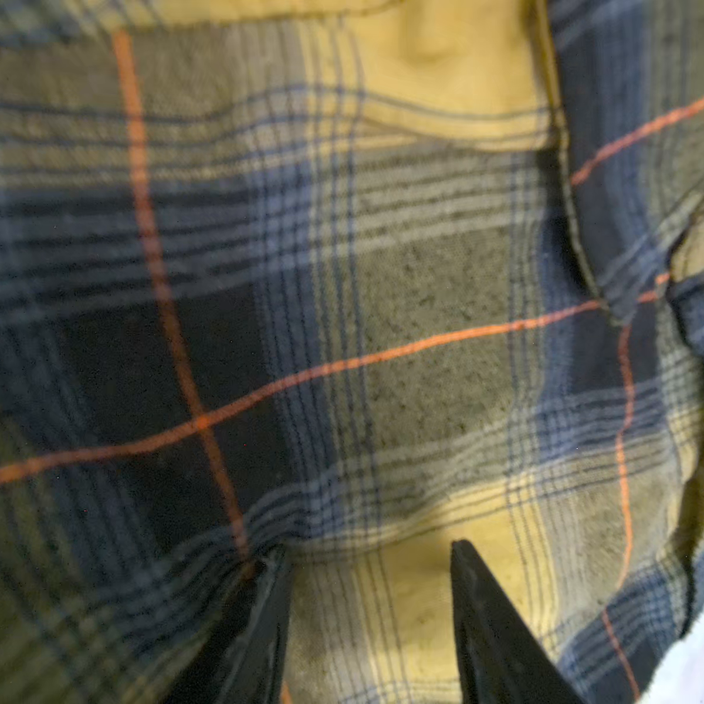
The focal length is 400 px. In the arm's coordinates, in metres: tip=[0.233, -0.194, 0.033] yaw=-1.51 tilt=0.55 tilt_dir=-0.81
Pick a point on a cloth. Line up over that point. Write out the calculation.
Cloth: at (426, 305)
Going straight down, the gripper lands at: (362, 551)
Error right in the picture ≈ 0.013 m
Error up in the picture ≈ 0.058 m
Picture right, in the arm's axes = (cos(yaw), sin(yaw)) = (cos(-1.51), sin(-1.51)) = (0.061, -0.998)
Picture up, in the arm's axes = (-sin(yaw), cos(yaw)) = (0.998, 0.061)
Move = error right × picture right + error up × picture up = 0.013 × (0.061, -0.998) + 0.058 × (0.998, 0.061) = (0.059, -0.009) m
New position = tip + move = (0.233, -0.194) + (0.059, -0.009) = (0.292, -0.203) m
Distance to move = √(0.059² + (-0.009)²) = 0.060 m
Lined up already (within 0.02 m)? 0.060 ≥ 0.02, so no
